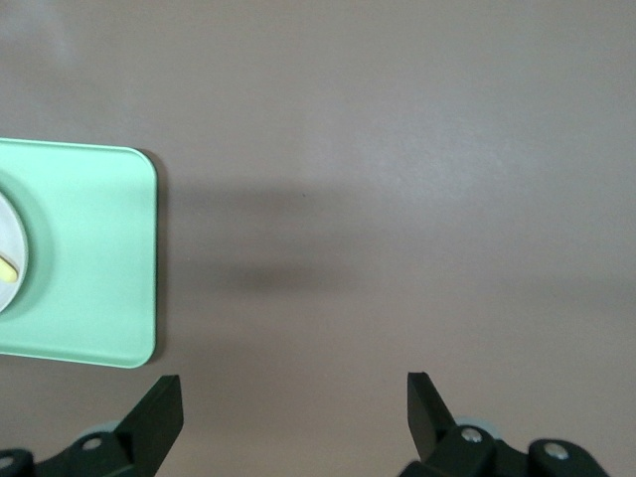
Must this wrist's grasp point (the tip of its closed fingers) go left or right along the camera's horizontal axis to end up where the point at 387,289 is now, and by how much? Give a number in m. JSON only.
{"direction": "right", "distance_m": 0.086}

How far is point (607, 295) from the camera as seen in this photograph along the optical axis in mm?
416

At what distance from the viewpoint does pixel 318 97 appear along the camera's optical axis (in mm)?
411

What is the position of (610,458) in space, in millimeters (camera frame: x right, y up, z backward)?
(336, -253, -443)

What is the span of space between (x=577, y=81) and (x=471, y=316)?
267mm

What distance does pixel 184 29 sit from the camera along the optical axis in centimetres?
41.2

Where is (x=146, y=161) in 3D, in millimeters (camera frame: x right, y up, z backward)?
(-196, 89, -431)

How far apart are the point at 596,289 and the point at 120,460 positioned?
0.477 metres

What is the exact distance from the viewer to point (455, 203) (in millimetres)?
415

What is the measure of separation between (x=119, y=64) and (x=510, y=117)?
0.427m

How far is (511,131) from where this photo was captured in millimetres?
400

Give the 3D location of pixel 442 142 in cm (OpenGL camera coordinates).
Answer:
(13.0, 10.4, -40.7)

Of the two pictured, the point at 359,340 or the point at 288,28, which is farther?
the point at 359,340

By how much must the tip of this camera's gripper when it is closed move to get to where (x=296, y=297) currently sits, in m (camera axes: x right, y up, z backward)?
(-0.017, -0.007, -0.282)

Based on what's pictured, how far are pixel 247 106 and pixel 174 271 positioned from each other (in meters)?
0.208

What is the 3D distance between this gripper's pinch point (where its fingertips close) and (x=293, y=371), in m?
0.312

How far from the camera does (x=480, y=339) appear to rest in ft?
1.428

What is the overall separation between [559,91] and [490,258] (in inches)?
7.28

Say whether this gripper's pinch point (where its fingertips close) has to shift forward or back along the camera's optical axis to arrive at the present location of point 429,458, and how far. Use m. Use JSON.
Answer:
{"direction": "back", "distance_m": 0.071}

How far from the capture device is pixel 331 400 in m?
0.461

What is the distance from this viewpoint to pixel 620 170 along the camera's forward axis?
396 millimetres

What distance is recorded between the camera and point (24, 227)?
45.8 centimetres

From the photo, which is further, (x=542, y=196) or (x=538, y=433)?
(x=538, y=433)

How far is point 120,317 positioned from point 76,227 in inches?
4.72
